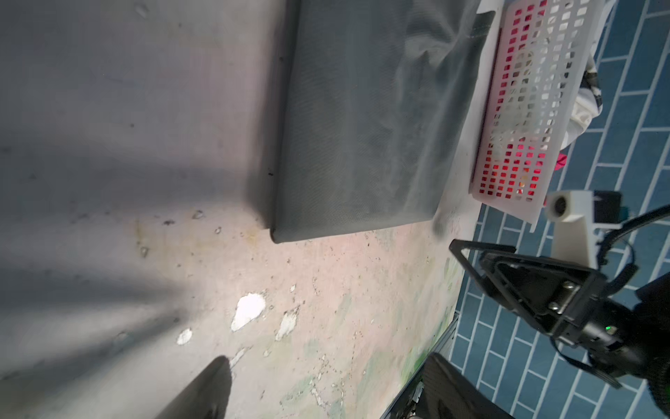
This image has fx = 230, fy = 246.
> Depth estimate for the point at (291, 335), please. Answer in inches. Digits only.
6.4
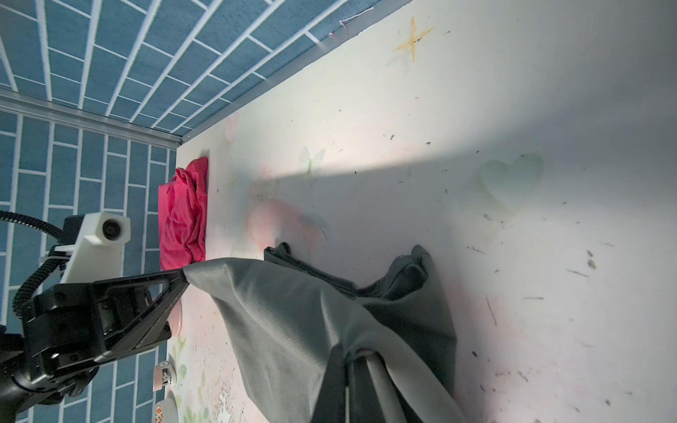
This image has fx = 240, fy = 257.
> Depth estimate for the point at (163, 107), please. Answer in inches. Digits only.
19.6
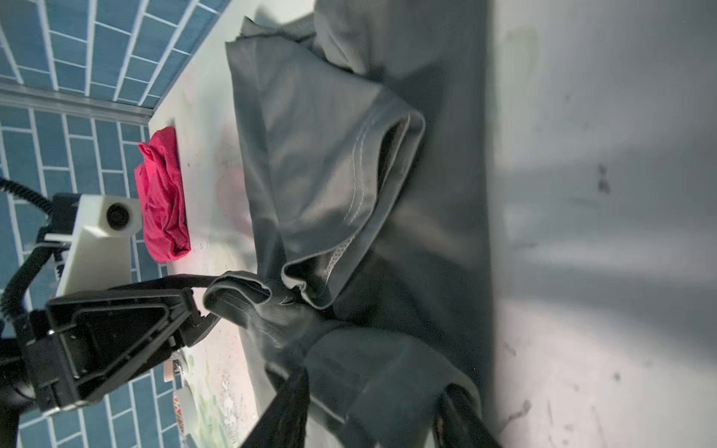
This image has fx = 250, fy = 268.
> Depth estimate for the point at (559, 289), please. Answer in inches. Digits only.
4.0
